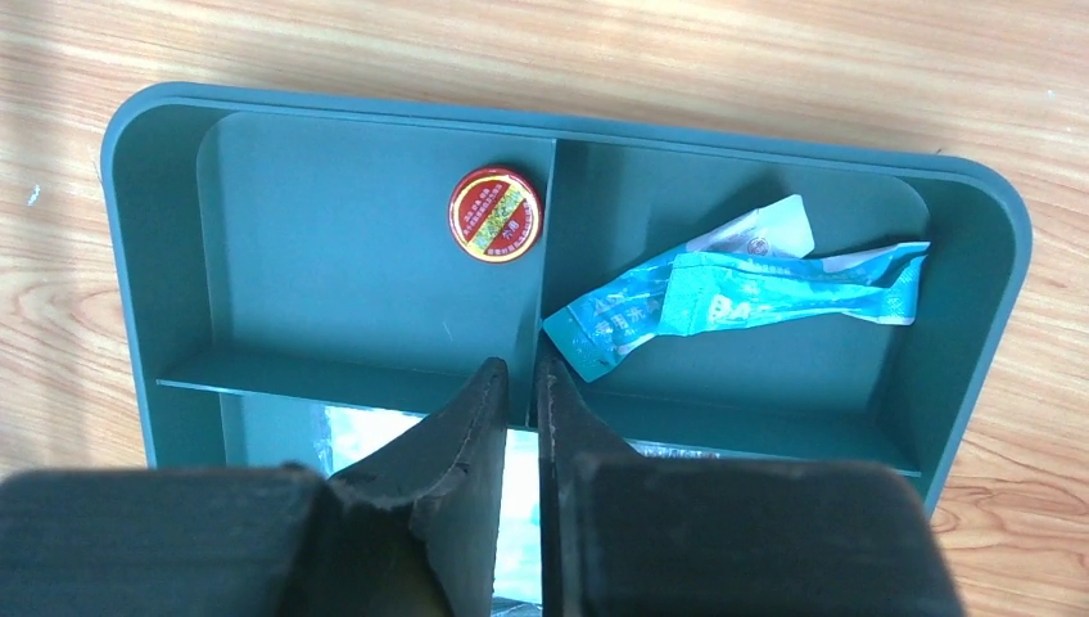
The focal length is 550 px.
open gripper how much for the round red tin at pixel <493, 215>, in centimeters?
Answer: Roughly 2.4 cm.
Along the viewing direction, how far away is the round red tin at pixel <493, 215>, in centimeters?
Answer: Roughly 14.2 cm.
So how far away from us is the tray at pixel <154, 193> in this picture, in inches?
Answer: Roughly 5.6 in.
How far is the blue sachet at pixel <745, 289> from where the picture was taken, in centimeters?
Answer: Roughly 13.9 cm.
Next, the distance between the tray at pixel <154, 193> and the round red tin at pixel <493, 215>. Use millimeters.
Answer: Roughly 89 mm.
